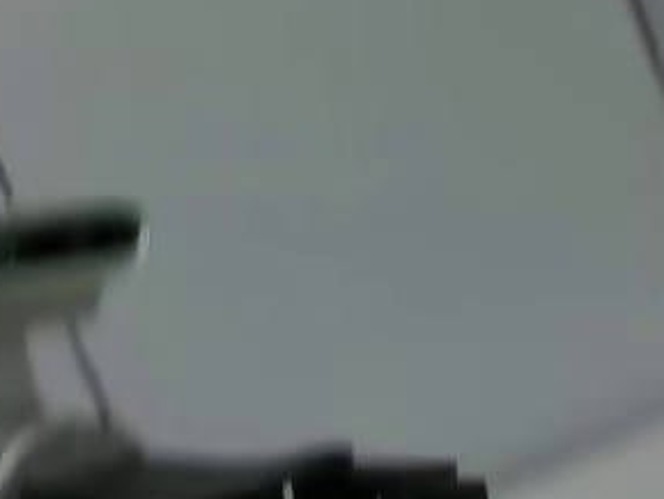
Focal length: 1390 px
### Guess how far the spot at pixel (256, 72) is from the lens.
about 84.9 centimeters

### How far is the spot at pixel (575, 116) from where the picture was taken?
about 90.1 centimeters

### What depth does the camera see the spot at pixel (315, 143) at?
about 86.4 centimeters

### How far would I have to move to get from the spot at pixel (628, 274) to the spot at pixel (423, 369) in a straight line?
about 15.2 centimeters

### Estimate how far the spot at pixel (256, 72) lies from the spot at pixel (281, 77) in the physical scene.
about 1.6 centimeters

